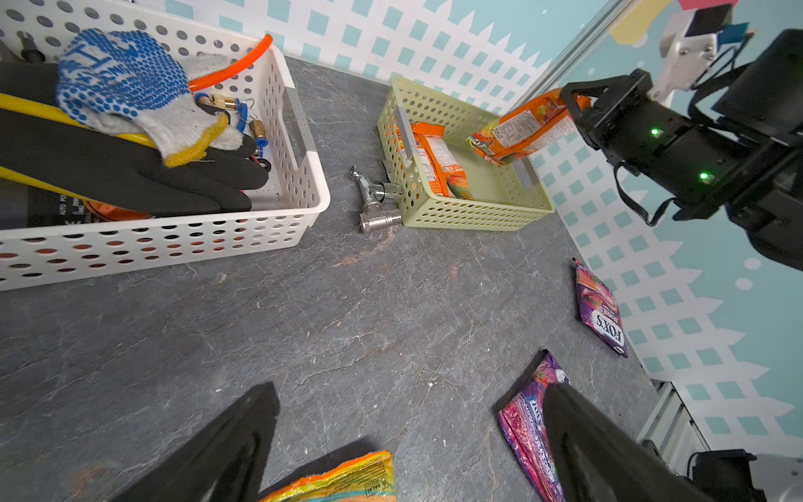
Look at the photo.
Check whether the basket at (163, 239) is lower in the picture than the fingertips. No.
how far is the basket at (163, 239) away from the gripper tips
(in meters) 0.217m.
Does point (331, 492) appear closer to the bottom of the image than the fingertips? Yes.
